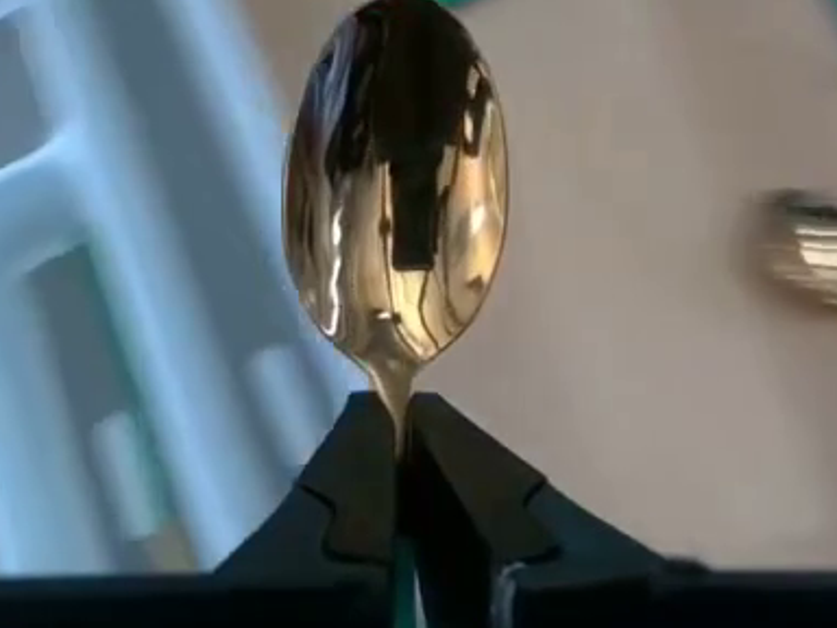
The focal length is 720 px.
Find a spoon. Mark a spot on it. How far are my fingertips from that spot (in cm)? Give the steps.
Where the fingertips would meet: pixel (400, 438), depth ~ 10.9 cm
Spoon: pixel (397, 195), depth ~ 10.1 cm
Ahead = object depth - fingertip depth = 10.1 - 10.9 = -0.8 cm
Right of the fingertips ~ -0.1 cm
Down from the fingertips ~ -3.6 cm
Total distance = sqrt(ahead**2 + right**2 + down**2) = sqrt((-0.8)**2 + (-0.1)**2 + (-3.6)**2) = 3.7 cm
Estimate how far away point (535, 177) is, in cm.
25.7
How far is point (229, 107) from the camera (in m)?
0.27
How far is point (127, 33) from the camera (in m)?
0.29
